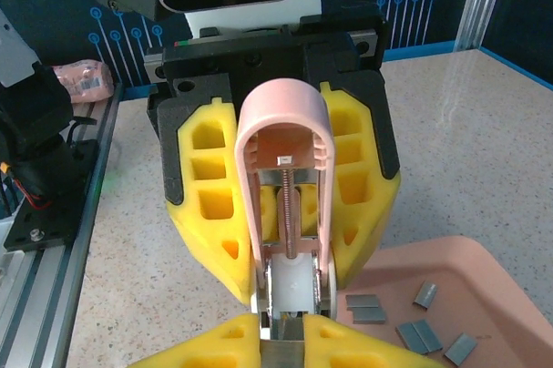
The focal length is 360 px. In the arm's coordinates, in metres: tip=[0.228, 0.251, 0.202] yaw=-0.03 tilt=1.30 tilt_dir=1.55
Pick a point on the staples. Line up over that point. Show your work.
Staples: pixel (420, 334)
Spot straight below the gripper: (282, 337)
Offset right in the image ≈ 0.106 m
Offset up in the image ≈ 0.094 m
Image right, in the arm's axes = (cos(yaw), sin(yaw)) = (cos(-0.03), sin(-0.03)) = (1.000, -0.030)
Image up, in the arm's axes = (-sin(yaw), cos(yaw)) = (0.030, 1.000)
Move = offset right × image right + offset up × image up = 0.106 × (1.000, -0.030) + 0.094 × (0.030, 1.000) = (0.109, 0.091) m
Goal = tip + move = (0.228, 0.251) + (0.109, 0.091) = (0.337, 0.342) m
Length of the move = √(0.109² + 0.091²) = 0.142 m
Lined up to begin with (within 0.02 m)? 0.142 ≥ 0.02, so no
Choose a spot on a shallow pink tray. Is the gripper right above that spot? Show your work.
Shallow pink tray: pixel (500, 281)
Spot straight below the gripper: (282, 337)
Offset right in the image ≈ 0.172 m
Offset up in the image ≈ 0.123 m
Image right, in the arm's axes = (cos(yaw), sin(yaw)) = (cos(-0.03), sin(-0.03)) = (1.000, -0.030)
Image up, in the arm's axes = (-sin(yaw), cos(yaw)) = (0.030, 1.000)
Move = offset right × image right + offset up × image up = 0.172 × (1.000, -0.030) + 0.123 × (0.030, 1.000) = (0.176, 0.118) m
Goal = tip + move = (0.228, 0.251) + (0.176, 0.118) = (0.404, 0.369) m
Length of the move = √(0.176² + 0.118²) = 0.212 m
Lined up (within 0.02 m)? 0.212 ≥ 0.02, so no
